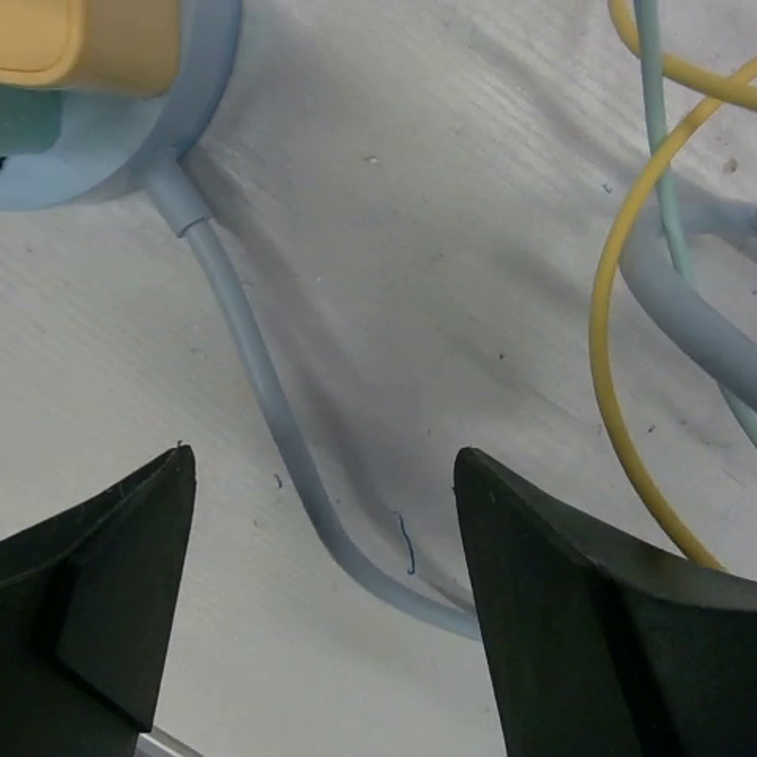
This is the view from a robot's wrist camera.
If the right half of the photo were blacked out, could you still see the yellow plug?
yes
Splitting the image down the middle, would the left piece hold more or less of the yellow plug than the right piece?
more
